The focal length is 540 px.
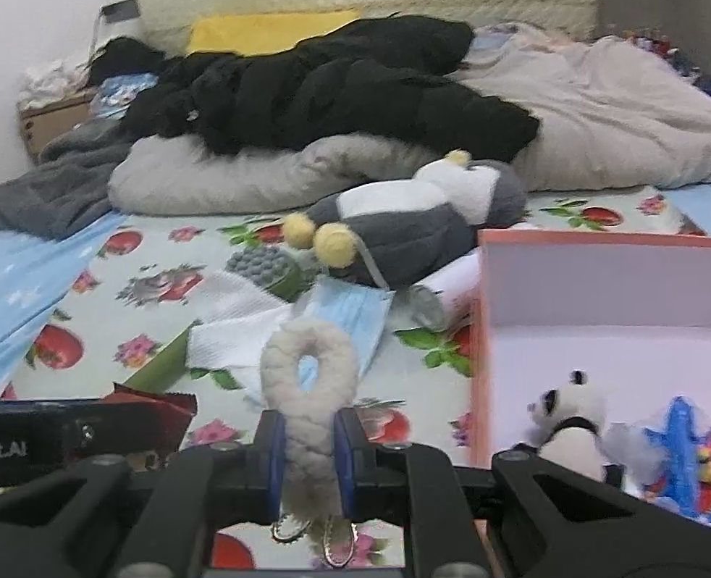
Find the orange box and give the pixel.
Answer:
(481, 368)

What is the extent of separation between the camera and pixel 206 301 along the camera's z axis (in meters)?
0.608

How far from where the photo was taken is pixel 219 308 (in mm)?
605

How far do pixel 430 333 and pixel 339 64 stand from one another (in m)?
0.530

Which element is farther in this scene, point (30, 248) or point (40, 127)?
point (40, 127)

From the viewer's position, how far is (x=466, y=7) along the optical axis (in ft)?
6.060

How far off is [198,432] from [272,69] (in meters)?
0.669

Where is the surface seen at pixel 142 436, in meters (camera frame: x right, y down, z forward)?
(-0.077, 0.054, 0.179)

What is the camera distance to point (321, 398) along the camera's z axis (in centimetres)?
15.2

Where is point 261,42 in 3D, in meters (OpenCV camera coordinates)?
(-0.322, -0.880, 1.755)

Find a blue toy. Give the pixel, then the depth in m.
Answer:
(683,447), 0.364 m

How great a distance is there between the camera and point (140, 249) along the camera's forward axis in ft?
2.586

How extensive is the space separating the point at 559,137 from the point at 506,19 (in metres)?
1.342

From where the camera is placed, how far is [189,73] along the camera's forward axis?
1.116 metres

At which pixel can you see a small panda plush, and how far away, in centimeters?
(571, 419), 40.9 centimeters

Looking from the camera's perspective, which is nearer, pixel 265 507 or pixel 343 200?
pixel 265 507

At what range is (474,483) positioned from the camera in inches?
3.49

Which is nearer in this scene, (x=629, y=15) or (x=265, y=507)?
(x=265, y=507)

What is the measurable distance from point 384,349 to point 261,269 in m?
0.182

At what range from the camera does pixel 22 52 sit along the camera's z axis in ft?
5.356
